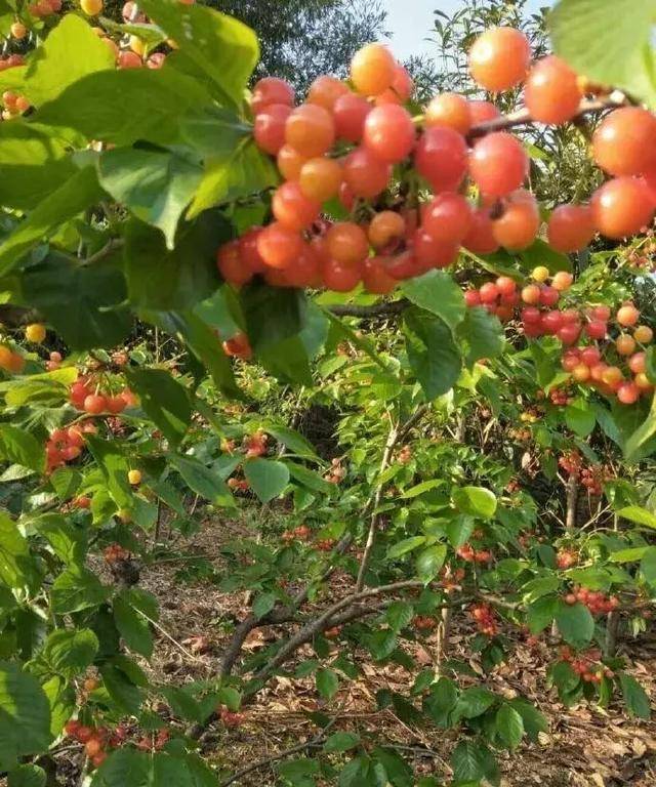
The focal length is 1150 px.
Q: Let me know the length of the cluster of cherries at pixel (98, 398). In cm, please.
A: Approximately 4.2 centimetres
